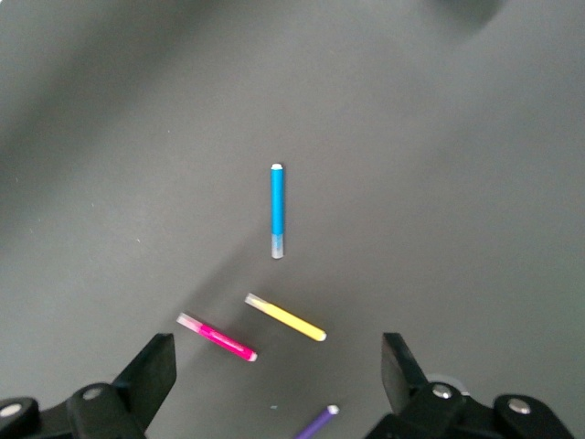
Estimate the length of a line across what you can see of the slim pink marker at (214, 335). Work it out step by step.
True size ≈ 13.7 cm
Edge pixels: (178, 316), (256, 358)
Size in pixels = √((256 − 178)² + (358 − 316)²) = 89 px
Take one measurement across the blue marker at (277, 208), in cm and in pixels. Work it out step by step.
True size ≈ 13.5 cm
Edge pixels: (277, 164), (277, 258)
Size in pixels = 258 − 164 = 94 px
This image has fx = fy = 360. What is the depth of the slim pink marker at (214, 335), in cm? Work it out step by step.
Distance from the camera = focal length × true size ÷ size in pixels = 360 × 13.7 ÷ 89 = 55.4 cm
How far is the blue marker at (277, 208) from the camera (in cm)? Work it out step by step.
Distance from the camera = focal length × true size ÷ size in pixels = 360 × 13.5 ÷ 94 = 51.7 cm
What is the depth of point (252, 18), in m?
0.45
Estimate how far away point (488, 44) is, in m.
0.45
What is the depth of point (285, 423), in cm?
58.3
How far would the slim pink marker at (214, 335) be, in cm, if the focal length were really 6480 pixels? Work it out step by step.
Distance from the camera = focal length × true size ÷ size in pixels = 6480 × 13.7 ÷ 89 = 997.5 cm
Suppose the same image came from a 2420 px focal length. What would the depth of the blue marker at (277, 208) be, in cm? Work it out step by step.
Distance from the camera = focal length × true size ÷ size in pixels = 2420 × 13.5 ÷ 94 = 347.6 cm
